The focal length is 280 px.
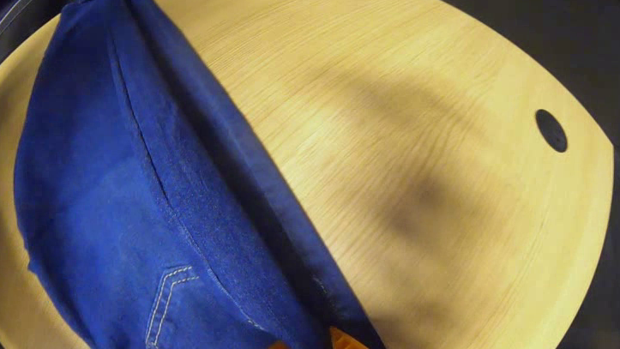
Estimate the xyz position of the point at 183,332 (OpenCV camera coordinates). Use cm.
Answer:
(-8.8, 11.7, 14.3)

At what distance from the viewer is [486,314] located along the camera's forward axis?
0.141 m

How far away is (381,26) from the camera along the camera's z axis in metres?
0.210

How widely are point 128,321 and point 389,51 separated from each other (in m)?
0.320

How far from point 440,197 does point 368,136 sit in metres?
0.066

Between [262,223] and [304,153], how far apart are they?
5.7 centimetres

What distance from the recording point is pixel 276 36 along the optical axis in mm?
211

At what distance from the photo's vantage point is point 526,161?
0.557 ft

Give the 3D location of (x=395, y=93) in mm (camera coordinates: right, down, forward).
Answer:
(62, -70, 188)

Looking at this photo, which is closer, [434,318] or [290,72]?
[434,318]

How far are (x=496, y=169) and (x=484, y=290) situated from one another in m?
0.099

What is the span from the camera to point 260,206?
0.172m

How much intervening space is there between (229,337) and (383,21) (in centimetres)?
31.4

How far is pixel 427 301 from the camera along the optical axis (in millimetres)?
148

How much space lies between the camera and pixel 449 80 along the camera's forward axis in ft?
0.627

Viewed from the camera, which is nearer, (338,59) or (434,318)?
(434,318)

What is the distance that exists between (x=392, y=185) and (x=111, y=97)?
24.8cm

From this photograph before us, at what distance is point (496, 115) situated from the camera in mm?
181

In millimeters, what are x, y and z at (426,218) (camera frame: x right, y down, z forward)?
(75, 30, 163)

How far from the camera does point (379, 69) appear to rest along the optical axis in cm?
19.5
